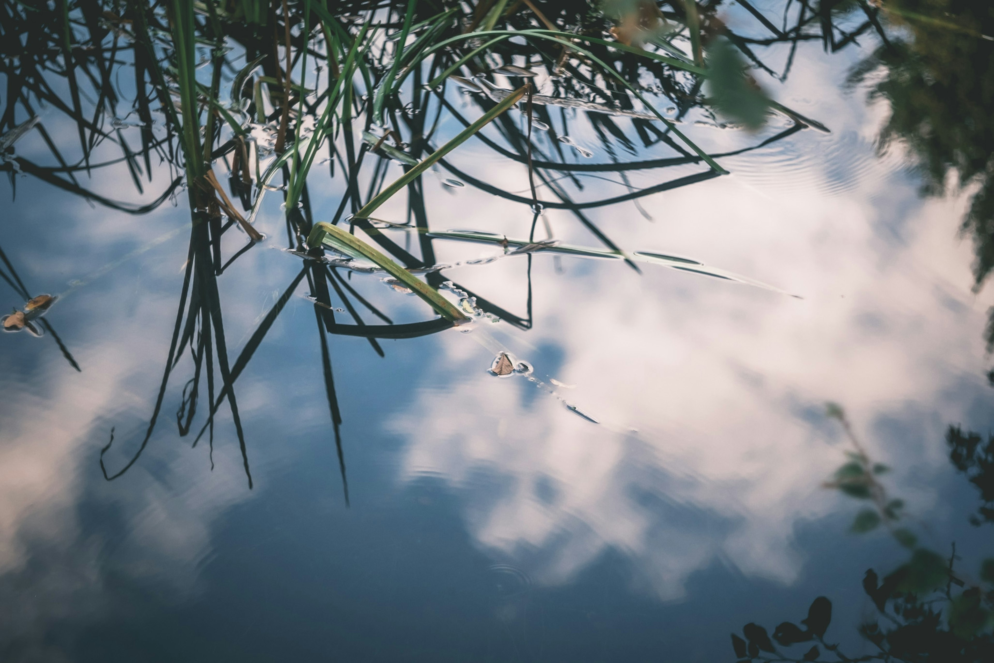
* **the curved grass blade near [439, 153] camera range:** 66 centimeters.
* **closest to lens, the point at [61, 454] or the bent grass blade near [602, 254]:** The point at [61, 454].
* **the bent grass blade near [602, 254] to the curved grass blade near [439, 153] dist:** 19 centimeters.
* **measured depth of the small plant sprig near [867, 486]:** 54 centimeters.
* **camera depth of the point at [261, 301]:** 63 centimeters.
* **camera depth of the point at [196, 464]:** 53 centimeters.
* **the point at [622, 283] camera range:** 67 centimeters.
